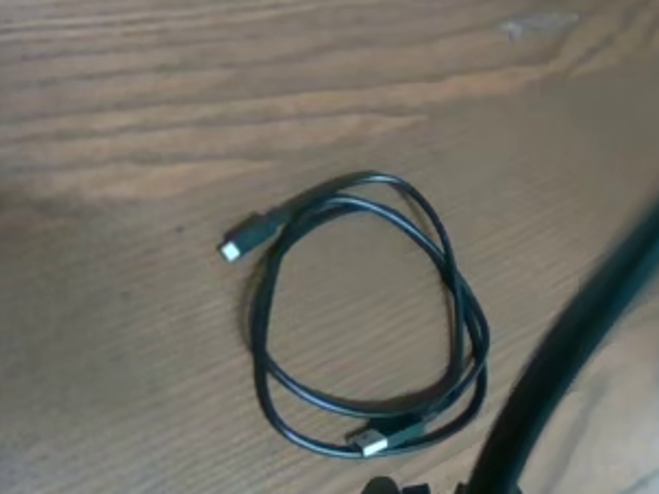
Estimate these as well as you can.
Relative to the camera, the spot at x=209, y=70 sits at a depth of 359 millimeters.
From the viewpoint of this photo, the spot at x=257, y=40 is 377 millimeters away.
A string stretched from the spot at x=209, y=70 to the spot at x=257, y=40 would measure 35 millimeters.
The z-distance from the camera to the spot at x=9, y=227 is 296 millimeters.
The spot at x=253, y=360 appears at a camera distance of 312 millimeters.
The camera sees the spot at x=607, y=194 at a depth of 448 millimeters.
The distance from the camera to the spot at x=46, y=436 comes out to 273 millimeters.
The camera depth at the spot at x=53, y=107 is 321 millimeters.
